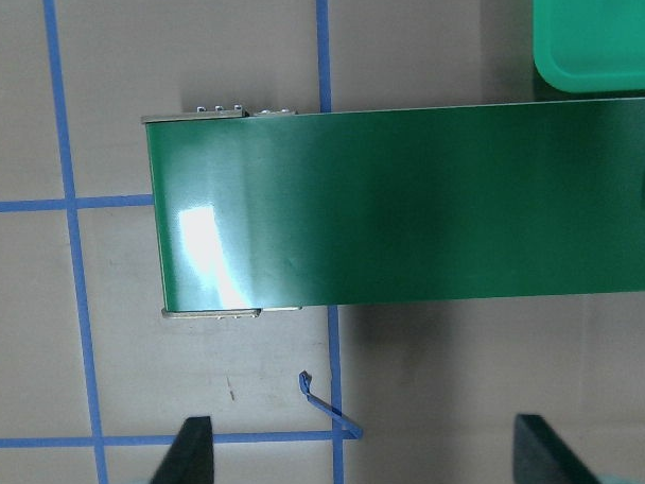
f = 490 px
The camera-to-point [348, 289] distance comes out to 39.0 cm.
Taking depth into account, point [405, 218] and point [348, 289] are 7.2 cm apart.
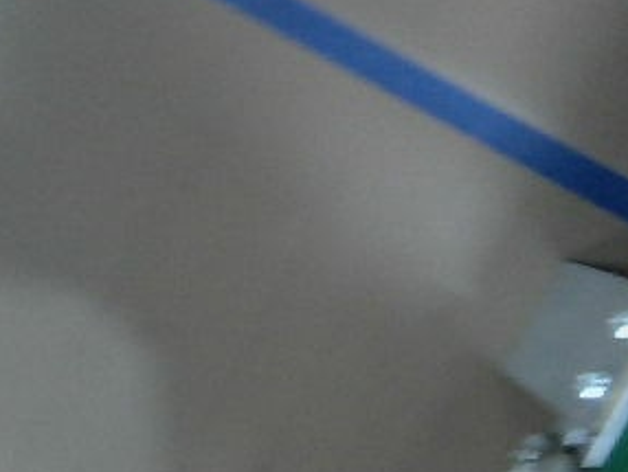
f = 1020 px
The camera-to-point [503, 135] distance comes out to 27.5 cm.
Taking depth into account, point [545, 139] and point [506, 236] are 2.7 cm apart.
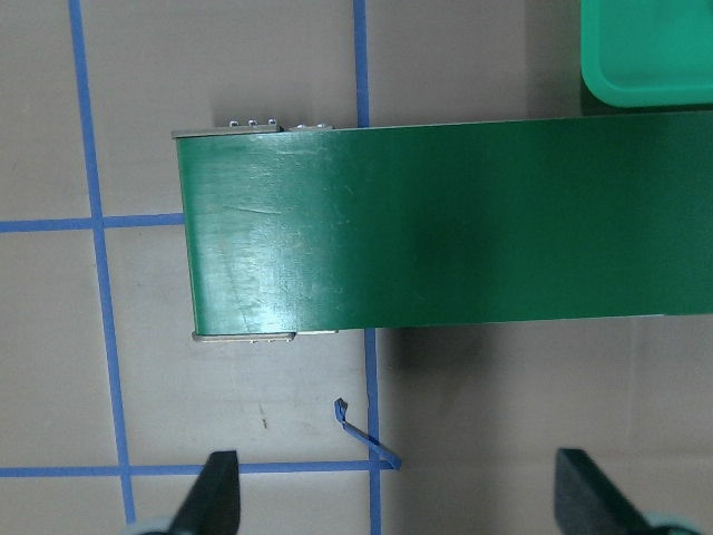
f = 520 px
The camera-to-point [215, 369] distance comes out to 47.8 cm.
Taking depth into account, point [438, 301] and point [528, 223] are 8.8 cm apart.
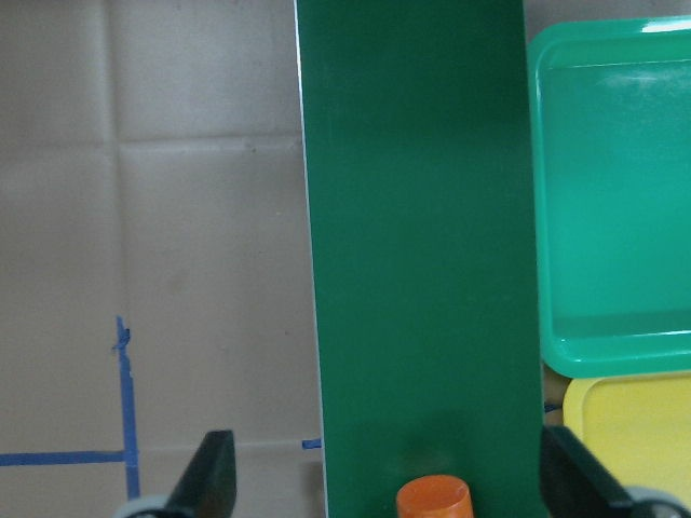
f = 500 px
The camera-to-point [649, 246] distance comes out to 39.7 cm.
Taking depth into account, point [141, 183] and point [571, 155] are 34.2 cm apart.
